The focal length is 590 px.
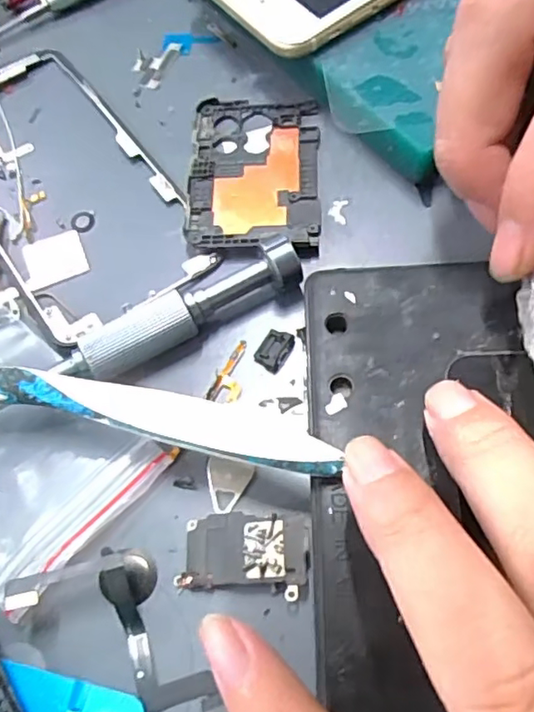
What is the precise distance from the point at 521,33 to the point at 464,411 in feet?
0.291

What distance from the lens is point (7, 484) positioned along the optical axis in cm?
18.0

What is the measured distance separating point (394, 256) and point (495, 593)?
0.437ft

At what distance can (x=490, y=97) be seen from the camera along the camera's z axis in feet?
0.486

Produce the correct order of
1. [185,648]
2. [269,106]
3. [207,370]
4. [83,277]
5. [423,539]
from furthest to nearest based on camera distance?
[269,106] > [83,277] > [207,370] > [185,648] > [423,539]

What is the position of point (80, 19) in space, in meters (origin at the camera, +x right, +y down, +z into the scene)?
(-0.082, -0.148, 0.273)

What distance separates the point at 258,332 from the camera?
196 millimetres

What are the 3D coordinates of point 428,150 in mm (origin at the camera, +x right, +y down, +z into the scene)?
(54, -68, 200)

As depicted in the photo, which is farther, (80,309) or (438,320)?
(80,309)

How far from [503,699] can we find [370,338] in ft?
0.344

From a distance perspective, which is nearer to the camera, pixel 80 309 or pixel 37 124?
pixel 80 309

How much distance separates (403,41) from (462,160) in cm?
9.5

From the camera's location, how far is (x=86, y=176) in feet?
0.761

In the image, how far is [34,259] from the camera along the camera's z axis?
0.217 m

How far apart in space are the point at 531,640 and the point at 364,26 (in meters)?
0.217

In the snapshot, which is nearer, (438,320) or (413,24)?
(438,320)

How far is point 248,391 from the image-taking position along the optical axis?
18.6 centimetres

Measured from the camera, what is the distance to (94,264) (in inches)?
8.44

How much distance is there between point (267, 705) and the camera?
0.352 feet

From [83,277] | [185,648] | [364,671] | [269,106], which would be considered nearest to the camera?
[364,671]

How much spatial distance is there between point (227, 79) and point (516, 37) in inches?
5.33

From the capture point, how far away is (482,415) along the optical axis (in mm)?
136

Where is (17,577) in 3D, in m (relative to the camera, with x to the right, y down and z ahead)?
(-0.070, 0.062, 0.164)
